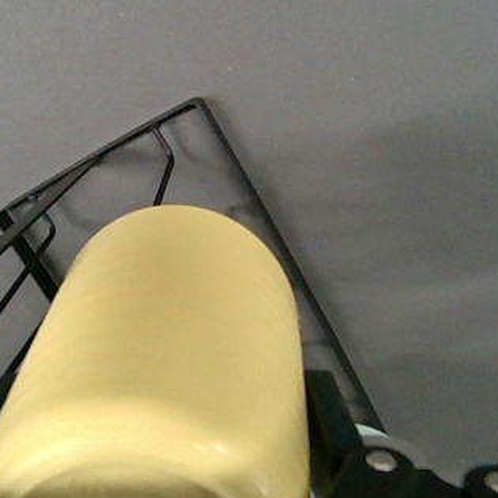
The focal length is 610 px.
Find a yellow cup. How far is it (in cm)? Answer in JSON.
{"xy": [149, 443], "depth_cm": 9.4}
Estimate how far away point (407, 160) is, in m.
0.296
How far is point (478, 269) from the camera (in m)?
0.308
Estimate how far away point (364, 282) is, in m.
0.320
